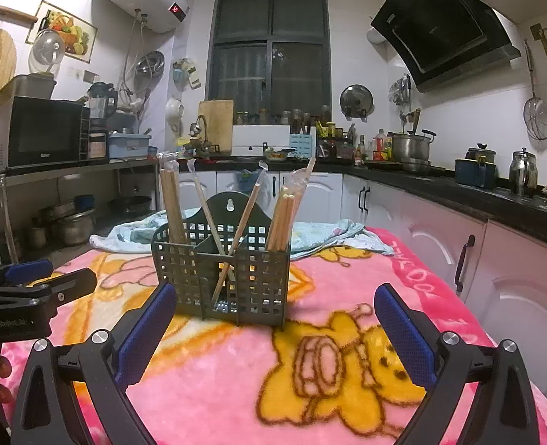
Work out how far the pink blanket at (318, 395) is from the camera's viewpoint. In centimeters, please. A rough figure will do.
19 cm.
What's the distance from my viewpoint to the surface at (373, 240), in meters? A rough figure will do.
0.62 m.
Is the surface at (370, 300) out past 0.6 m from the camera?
No.
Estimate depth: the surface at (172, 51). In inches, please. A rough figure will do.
62 in.
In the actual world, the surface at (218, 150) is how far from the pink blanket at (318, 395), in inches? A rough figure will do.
81 in.
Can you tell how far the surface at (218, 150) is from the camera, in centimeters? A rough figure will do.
201 cm.
